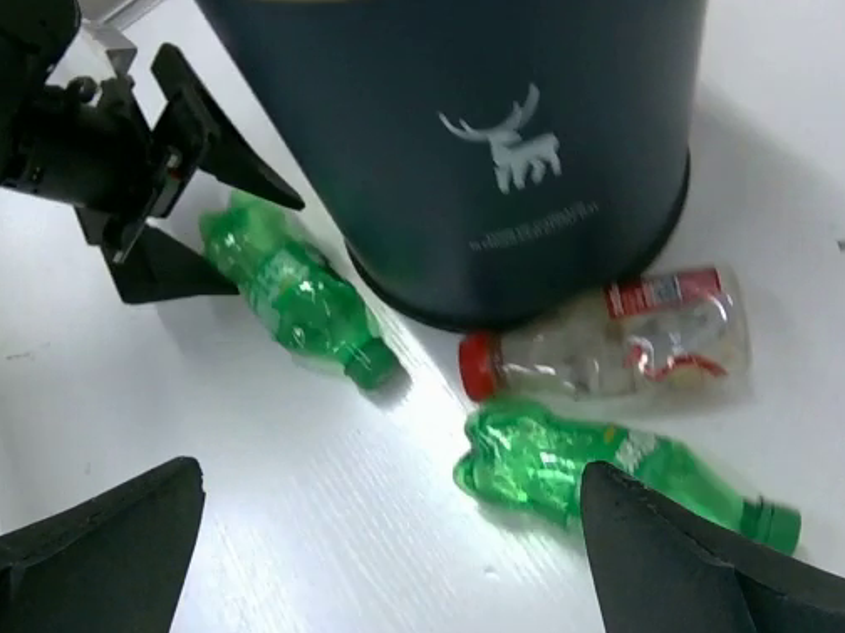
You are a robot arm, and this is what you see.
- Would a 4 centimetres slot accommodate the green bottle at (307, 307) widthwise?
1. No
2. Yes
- 1
